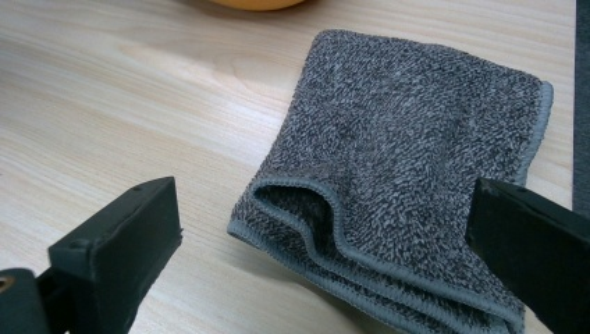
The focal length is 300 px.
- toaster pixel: Not in frame
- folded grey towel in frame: Yes
